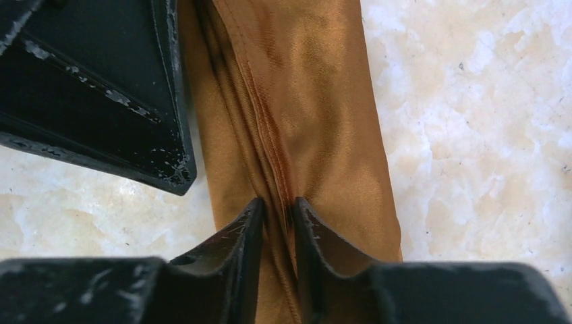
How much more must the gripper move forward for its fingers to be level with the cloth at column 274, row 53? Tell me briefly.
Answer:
0.057 m or so.
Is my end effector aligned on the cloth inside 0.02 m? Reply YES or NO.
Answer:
NO
